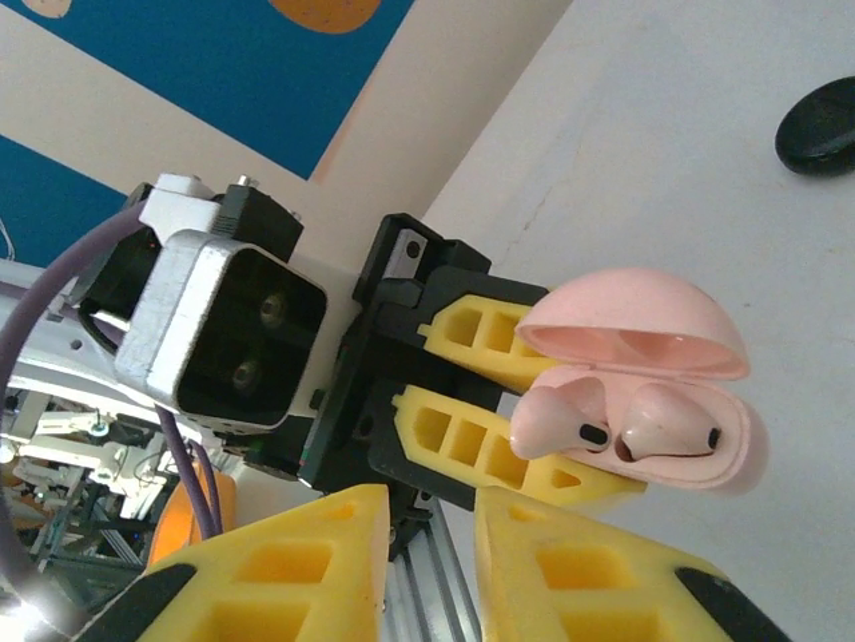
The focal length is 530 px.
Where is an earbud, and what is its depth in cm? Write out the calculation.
Location: (665, 424)
Edges: (664, 385), (669, 455)
Size in pixels = √((669 - 664)² + (455 - 385)²) = 70 px
True size ≈ 1.3 cm
Depth = focal length × true size / size in pixels = 530 × 1.3 / 70 = 9.8 cm
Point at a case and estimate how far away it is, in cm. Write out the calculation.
Location: (631, 328)
Edges: (634, 477), (654, 271)
Size in pixels = √((654 - 634)² + (477 - 271)²) = 207 px
True size ≈ 4.1 cm
Depth = focal length × true size / size in pixels = 530 × 4.1 / 207 = 10.5 cm
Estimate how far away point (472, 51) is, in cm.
62.3
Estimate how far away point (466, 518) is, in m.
0.368
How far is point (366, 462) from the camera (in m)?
0.163
